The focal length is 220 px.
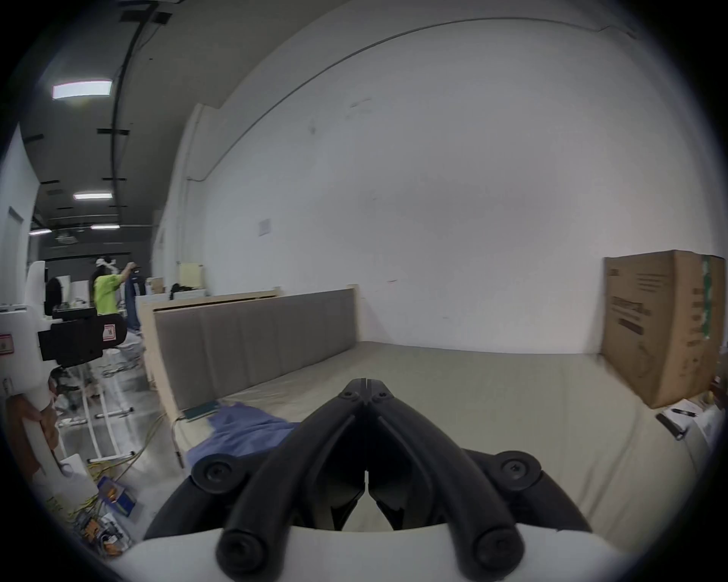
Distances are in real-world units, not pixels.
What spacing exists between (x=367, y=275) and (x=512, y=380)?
3.395 ft

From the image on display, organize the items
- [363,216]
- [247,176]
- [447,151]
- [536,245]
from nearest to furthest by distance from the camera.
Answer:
[536,245] → [447,151] → [363,216] → [247,176]

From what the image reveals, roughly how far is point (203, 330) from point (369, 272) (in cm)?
102.0

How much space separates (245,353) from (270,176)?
6.461 feet

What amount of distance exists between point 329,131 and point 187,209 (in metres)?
3.588

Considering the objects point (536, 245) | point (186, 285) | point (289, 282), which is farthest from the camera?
point (186, 285)

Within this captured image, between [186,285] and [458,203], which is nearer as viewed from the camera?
[458,203]

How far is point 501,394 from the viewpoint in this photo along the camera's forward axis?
1.926 feet

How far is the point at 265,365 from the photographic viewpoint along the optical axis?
2.694 ft

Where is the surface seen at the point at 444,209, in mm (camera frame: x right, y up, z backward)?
(451, 457, -1094)

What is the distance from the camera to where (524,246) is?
0.878 metres

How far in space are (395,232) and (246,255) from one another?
1.870 metres

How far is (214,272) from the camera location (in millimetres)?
2955

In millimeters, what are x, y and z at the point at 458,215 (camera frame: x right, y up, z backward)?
(516, 416, -1055)

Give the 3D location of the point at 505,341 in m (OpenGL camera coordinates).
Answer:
(0.750, -0.267, -0.964)

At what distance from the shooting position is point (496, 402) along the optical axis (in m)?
0.551

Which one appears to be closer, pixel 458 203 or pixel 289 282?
pixel 458 203

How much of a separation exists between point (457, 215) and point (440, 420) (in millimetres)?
994

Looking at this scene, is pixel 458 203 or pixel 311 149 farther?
pixel 311 149

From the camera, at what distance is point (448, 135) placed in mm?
1009

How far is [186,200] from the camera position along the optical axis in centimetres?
310.6

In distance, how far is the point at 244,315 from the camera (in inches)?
29.93

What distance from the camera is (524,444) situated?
0.339 metres
